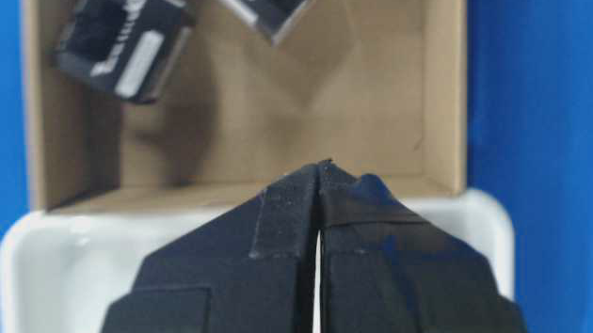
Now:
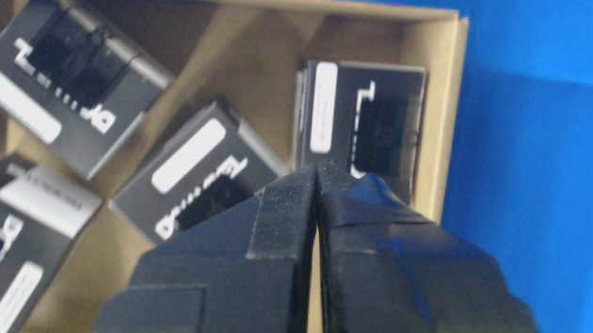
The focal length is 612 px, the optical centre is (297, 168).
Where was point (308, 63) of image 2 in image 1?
out of view
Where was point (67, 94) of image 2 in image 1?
out of view
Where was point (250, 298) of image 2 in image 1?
on the gripper
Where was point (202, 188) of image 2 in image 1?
out of view
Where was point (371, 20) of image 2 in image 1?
out of view
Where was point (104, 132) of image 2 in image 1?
out of view
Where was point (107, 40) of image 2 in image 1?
out of view
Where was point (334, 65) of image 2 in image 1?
out of view
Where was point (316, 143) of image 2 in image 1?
out of view
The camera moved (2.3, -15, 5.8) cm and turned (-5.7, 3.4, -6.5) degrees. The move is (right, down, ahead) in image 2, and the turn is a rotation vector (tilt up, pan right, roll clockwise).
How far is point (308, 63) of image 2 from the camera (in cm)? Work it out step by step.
Same point in image 1: out of view, so can't triangulate
Estimated depth ≈ 24.5 cm
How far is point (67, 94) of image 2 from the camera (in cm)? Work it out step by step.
Same point in image 1: out of view, so can't triangulate
Estimated depth ≈ 23.4 cm
